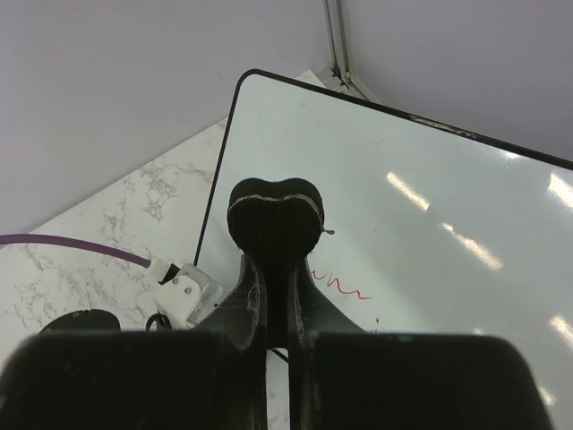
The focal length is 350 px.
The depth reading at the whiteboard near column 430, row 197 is 0.314 m.
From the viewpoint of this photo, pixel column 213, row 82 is 0.594 m away.
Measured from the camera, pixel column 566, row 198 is 0.244 m away.
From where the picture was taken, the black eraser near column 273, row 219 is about 0.110 m away.
